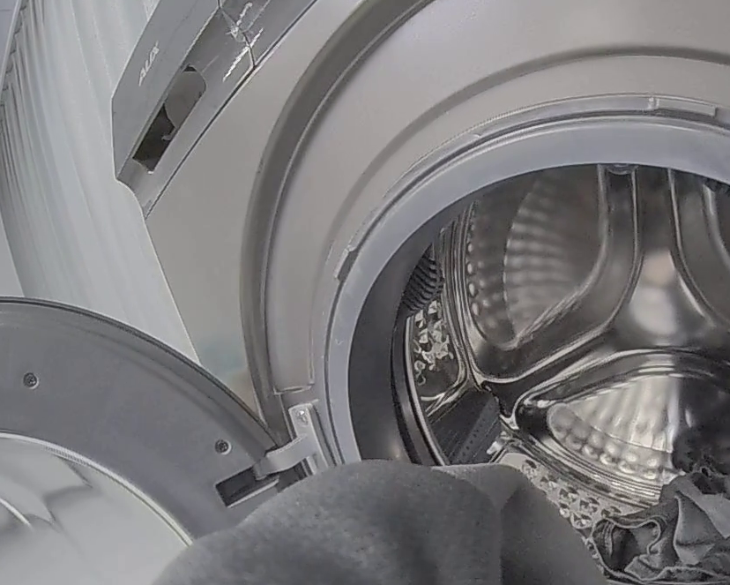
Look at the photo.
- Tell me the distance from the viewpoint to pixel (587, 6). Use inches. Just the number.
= 5.1
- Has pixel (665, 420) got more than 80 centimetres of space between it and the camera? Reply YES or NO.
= NO
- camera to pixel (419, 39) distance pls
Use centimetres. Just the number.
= 17.6
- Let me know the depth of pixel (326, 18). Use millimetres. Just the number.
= 188
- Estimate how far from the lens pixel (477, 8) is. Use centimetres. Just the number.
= 15.5
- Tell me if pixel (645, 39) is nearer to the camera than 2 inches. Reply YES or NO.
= NO
